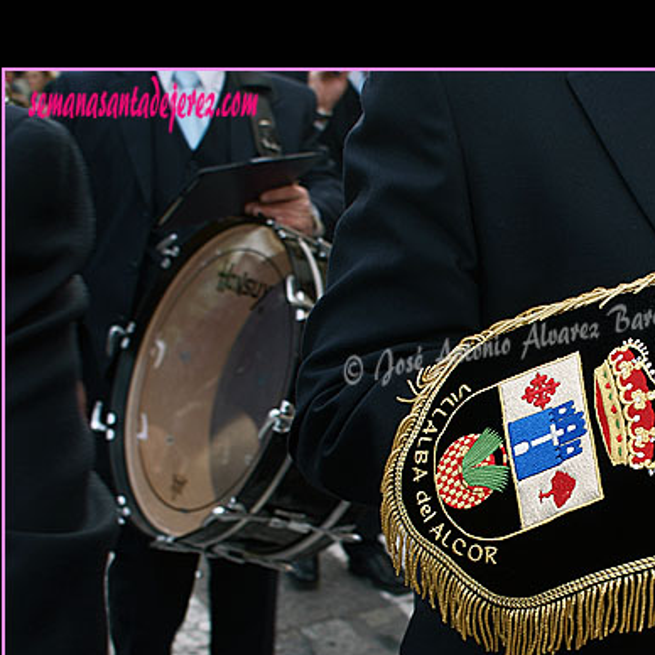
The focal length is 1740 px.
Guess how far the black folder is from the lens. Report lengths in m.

2.23

